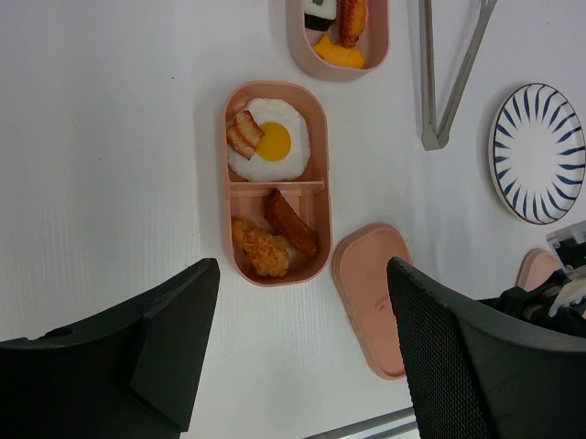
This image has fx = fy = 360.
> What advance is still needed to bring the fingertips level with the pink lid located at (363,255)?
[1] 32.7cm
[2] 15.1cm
2
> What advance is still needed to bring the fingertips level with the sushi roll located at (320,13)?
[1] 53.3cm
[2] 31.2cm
2
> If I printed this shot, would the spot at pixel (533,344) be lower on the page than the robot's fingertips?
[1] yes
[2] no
1
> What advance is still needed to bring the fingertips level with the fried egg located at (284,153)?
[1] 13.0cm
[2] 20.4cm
2
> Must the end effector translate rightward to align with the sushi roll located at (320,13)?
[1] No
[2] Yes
2
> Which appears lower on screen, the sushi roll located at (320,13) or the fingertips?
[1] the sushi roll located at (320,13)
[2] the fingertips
2
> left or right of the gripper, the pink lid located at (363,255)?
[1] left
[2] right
2
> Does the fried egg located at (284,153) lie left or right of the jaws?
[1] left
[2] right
1
